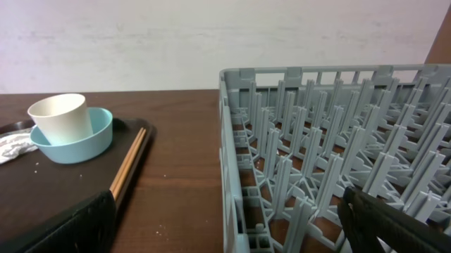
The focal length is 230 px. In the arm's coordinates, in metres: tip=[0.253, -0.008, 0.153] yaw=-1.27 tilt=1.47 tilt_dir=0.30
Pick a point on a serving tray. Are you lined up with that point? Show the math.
Serving tray: pixel (42, 189)
Where the gripper would land if lowered vertically: below the image
Gap right in the image ≈ -0.255 m
Gap up in the image ≈ 0.161 m
Image right, in the arm's axes = (cos(yaw), sin(yaw)) = (cos(-1.27), sin(-1.27)) = (0.296, -0.955)
Image up, in the arm's axes = (-sin(yaw), cos(yaw)) = (0.955, 0.296)
Move = gap right × image right + gap up × image up = -0.255 × (0.296, -0.955) + 0.161 × (0.955, 0.296) = (0.078, 0.291) m
New position = tip + move = (0.253, -0.008) + (0.078, 0.291) = (0.331, 0.283) m
Length of the move = √(0.078² + 0.291²) = 0.301 m
Lined up (within 0.02 m)? 0.301 ≥ 0.02, so no
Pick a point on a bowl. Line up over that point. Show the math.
Bowl: pixel (77, 140)
Where the gripper would land if lowered vertically: below the image
Gap right in the image ≈ -0.219 m
Gap up in the image ≈ 0.215 m
Image right, in the arm's axes = (cos(yaw), sin(yaw)) = (cos(-1.27), sin(-1.27)) = (0.296, -0.955)
Image up, in the arm's axes = (-sin(yaw), cos(yaw)) = (0.955, 0.296)
Move = gap right × image right + gap up × image up = -0.219 × (0.296, -0.955) + 0.215 × (0.955, 0.296) = (0.141, 0.273) m
New position = tip + move = (0.253, -0.008) + (0.141, 0.273) = (0.394, 0.265) m
Length of the move = √(0.141² + 0.273²) = 0.307 m
Lined up before the move (within 0.02 m)? 0.307 ≥ 0.02, so no
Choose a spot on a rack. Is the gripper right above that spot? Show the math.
Rack: pixel (317, 140)
Where the gripper would land if lowered vertically: below the image
Gap right in the image ≈ 0.111 m
Gap up in the image ≈ 0.166 m
Image right, in the arm's axes = (cos(yaw), sin(yaw)) = (cos(-1.27), sin(-1.27)) = (0.296, -0.955)
Image up, in the arm's axes = (-sin(yaw), cos(yaw)) = (0.955, 0.296)
Move = gap right × image right + gap up × image up = 0.111 × (0.296, -0.955) + 0.166 × (0.955, 0.296) = (0.191, -0.057) m
New position = tip + move = (0.253, -0.008) + (0.191, -0.057) = (0.444, -0.065) m
Length of the move = √(0.191² + (-0.057)²) = 0.199 m
Lined up (within 0.02 m)? 0.199 ≥ 0.02, so no
